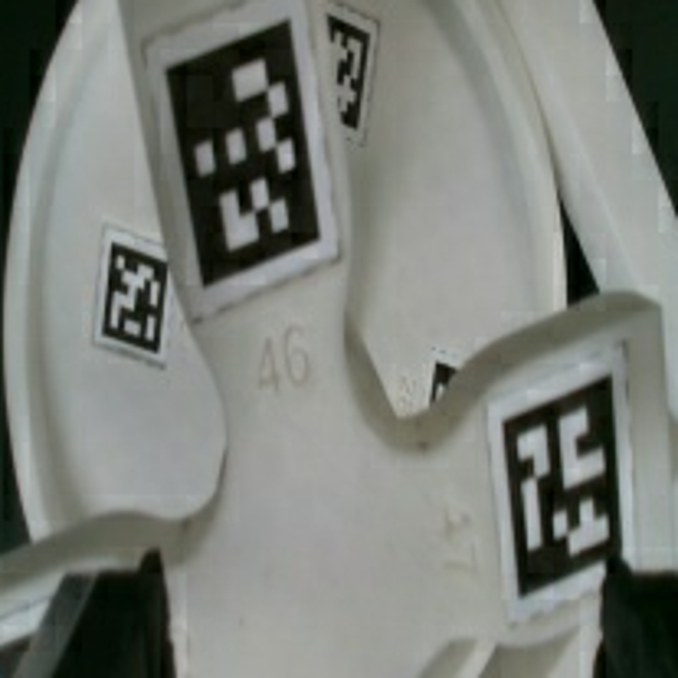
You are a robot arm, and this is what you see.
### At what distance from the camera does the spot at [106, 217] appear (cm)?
18.3 cm

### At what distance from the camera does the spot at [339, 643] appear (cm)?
8.8 cm

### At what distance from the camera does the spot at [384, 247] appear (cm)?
19.6 cm

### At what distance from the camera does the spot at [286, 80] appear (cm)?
7.8 cm

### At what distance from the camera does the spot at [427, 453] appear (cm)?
8.7 cm

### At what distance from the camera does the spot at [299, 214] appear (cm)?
8.0 cm

